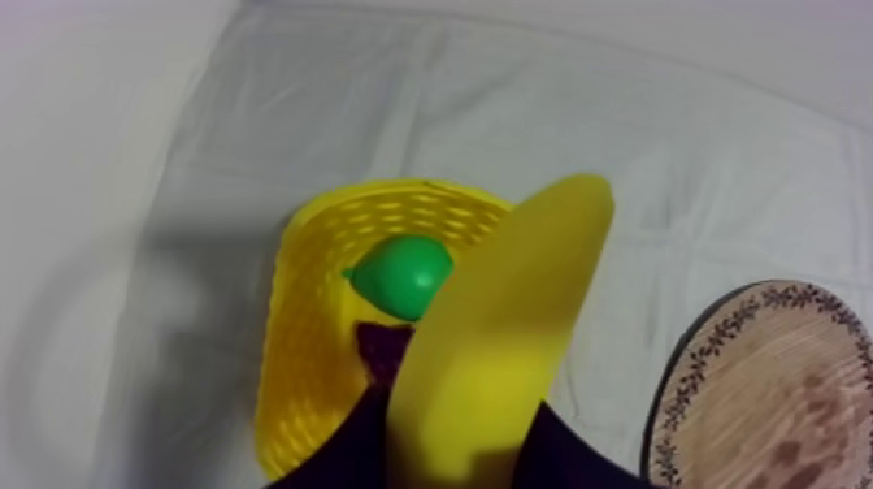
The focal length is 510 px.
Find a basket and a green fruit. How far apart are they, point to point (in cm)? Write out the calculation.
Basket: at (313, 371), depth ≈ 37.4 cm
Green fruit: at (398, 276), depth ≈ 39.1 cm
Offset across the image ≈ 9.8 cm
Depth offset = 39.1 - 37.4 = 1.7 cm
Distance = √(offset across the image² + depth offset²) = √(9.8² + 1.7²) = 9.9 cm
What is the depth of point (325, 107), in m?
0.49
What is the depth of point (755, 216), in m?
0.44
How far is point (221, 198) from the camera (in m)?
0.47
